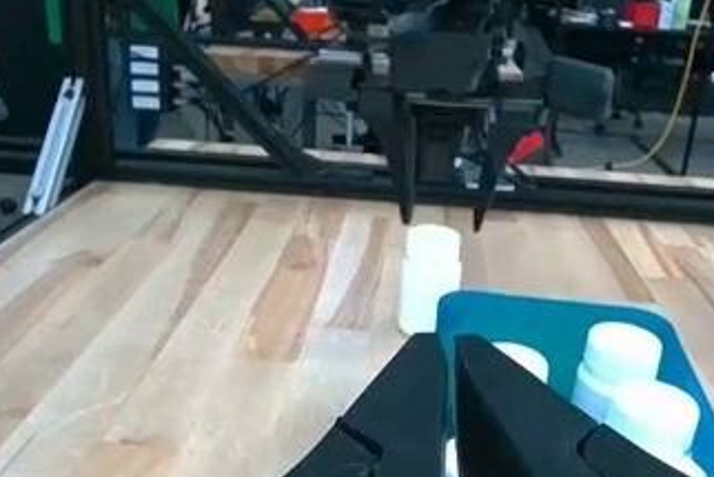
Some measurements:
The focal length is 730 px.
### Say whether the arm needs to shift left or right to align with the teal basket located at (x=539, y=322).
right

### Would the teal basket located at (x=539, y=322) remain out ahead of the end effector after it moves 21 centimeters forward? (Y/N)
Y

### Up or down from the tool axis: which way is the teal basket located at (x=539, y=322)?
down

